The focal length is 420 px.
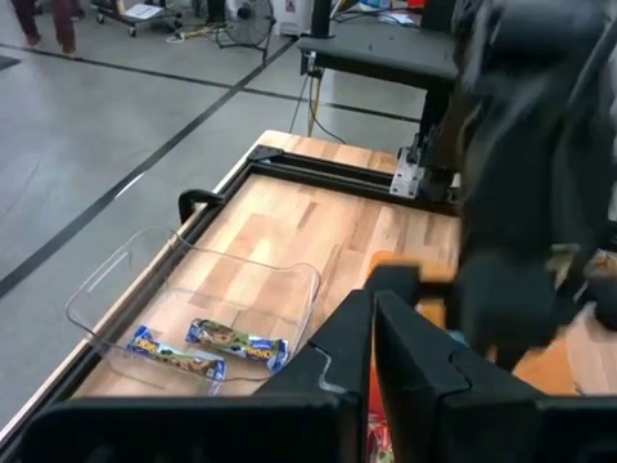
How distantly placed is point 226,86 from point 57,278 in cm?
202.7

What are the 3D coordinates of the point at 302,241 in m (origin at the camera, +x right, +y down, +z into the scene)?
(-0.008, 0.016, 0.705)

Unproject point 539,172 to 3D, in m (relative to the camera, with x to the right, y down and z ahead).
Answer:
(0.112, -0.028, 0.194)

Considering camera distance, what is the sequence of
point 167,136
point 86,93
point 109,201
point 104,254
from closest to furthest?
1. point 104,254
2. point 109,201
3. point 167,136
4. point 86,93

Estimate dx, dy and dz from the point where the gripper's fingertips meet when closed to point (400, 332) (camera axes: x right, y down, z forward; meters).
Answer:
(0.001, -0.001, -0.030)

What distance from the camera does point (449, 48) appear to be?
1069mm

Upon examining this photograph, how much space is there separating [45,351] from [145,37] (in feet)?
11.185

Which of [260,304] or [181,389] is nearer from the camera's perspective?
[181,389]

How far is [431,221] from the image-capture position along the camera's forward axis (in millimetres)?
751

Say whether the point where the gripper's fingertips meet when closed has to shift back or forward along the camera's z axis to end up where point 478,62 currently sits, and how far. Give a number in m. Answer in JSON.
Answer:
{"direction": "forward", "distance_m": 0.129}

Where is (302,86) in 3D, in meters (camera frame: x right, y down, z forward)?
(-0.040, -1.150, 3.331)

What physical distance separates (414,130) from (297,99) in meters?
0.916

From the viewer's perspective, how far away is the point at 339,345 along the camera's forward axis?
7.3 cm

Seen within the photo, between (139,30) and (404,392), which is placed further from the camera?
(139,30)

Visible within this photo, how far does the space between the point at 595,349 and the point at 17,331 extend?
1799mm

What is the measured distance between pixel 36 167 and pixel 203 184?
0.931 m

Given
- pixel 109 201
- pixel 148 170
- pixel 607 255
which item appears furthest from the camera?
pixel 148 170

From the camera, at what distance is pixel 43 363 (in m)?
1.477

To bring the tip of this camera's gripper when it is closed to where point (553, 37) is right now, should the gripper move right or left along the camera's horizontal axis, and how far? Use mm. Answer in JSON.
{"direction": "right", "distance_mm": 121}

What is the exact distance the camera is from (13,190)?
2.216m

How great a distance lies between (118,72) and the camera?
3372mm

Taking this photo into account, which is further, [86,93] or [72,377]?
[86,93]

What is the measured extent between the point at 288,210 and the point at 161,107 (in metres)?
2.560

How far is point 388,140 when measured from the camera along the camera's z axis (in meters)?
2.728

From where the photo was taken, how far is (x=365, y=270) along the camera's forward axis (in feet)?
2.152

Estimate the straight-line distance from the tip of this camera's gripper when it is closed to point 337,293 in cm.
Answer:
51.7

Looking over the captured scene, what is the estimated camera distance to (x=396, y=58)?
98.8 cm
